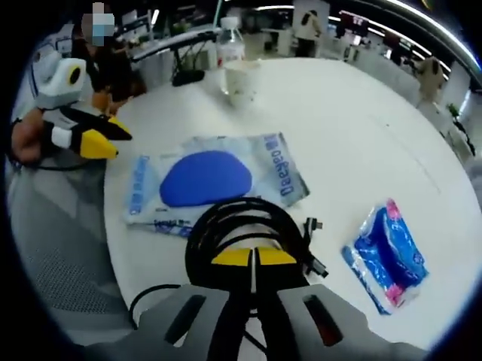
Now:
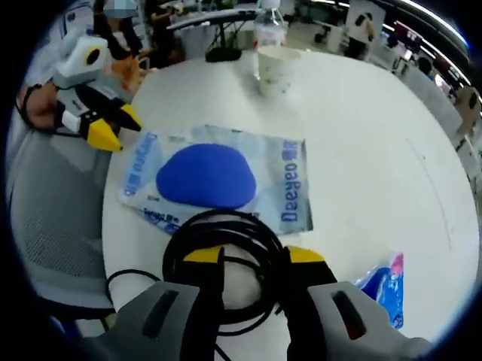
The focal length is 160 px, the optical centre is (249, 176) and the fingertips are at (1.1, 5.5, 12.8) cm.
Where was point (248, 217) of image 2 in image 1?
[253, 200]
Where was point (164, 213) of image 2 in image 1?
[175, 219]
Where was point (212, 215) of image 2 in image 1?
[220, 207]
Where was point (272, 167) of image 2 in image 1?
[260, 159]
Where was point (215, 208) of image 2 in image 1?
[221, 202]
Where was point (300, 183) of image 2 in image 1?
[288, 163]
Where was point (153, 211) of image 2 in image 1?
[164, 221]
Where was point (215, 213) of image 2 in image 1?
[223, 204]
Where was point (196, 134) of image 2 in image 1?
[186, 147]
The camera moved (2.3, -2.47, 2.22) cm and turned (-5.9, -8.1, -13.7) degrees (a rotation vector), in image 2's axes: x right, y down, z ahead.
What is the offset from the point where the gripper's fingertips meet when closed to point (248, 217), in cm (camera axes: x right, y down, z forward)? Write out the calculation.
Same point in image 1: (253, 200)
Lens distortion: small
Corrected for the turn = (253, 200) rotated by (5.9, 8.1, 13.7) degrees = (272, 187)
Disparity in y = 187 - 217 = -30 px
Pixels from centre = 187 - 176 = 11 px
Depth = (focal length * move down - pixels from centre * move ahead) / disparity = (160 * (-2.47) - 11 * 2.22) / (-30) = (-395.2 - 24.42) / (-30) = -419.62 / (-30) = 14.0 cm
Right of the camera = (x - centre x) * depth / focal length = (248 - 249) * 14.0 / 160 = -0.1 cm
Down from the camera = (y - centre y) * depth / focal length = (217 - 176) * 14.0 / 160 = 3.6 cm
Offset = (right, down, depth) - fingertips = (-0.1, 3.6, 14.0) - (1.1, 5.5, 12.8) = (-1.2, -1.9, 1.2) cm
Is that point where the fingertips would close? maybe
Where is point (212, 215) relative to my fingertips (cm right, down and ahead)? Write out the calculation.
Same point in image 1: (220, 207)
Lens distortion: small
Corrected for the turn = (220, 207) rotated by (5.9, 8.1, 13.7) degrees = (239, 185)
Disparity in y = 185 - 215 = -30 px
Pixels from centre = 185 - 176 = 9 px
Depth = (focal length * move down - pixels from centre * move ahead) / disparity = (160 * (-2.47) - 9 * 2.22) / (-30) = (-395.2 - 19.98) / (-30) = -415.18 / (-30) = 13.8 cm
Right of the camera ~ -3.3 cm
Down from the camera ~ 3.5 cm
Offset = (right, down, depth) - fingertips = (-3.3, 3.5, 13.8) - (1.1, 5.5, 12.8) = (-4.4, -2.0, 1.0) cm
Is that point where the fingertips would close? no
